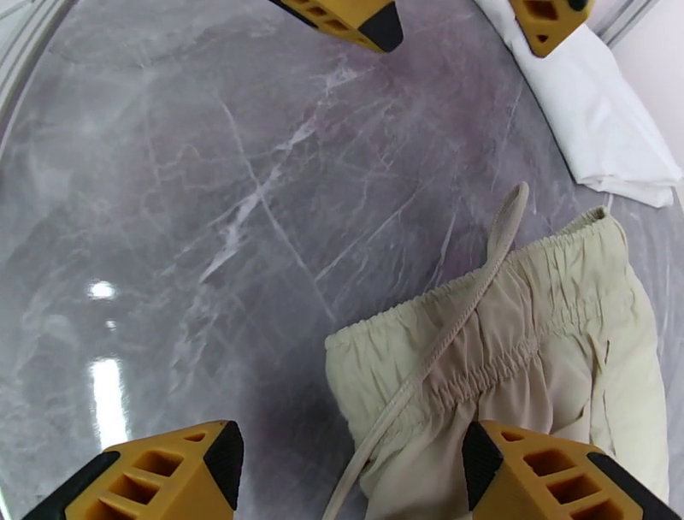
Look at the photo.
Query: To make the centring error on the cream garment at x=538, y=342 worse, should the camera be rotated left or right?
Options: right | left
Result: left
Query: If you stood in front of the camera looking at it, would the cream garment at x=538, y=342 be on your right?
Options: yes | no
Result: no
